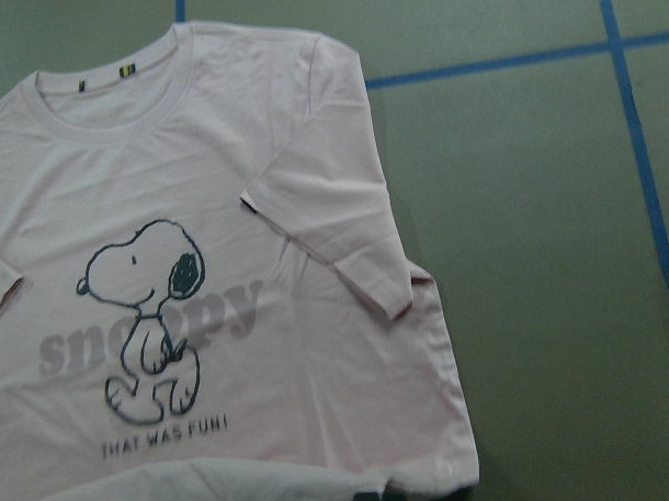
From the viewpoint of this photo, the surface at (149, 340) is 44 centimetres away.
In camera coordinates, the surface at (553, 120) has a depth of 43 centimetres.
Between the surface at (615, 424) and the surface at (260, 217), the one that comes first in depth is the surface at (615, 424).
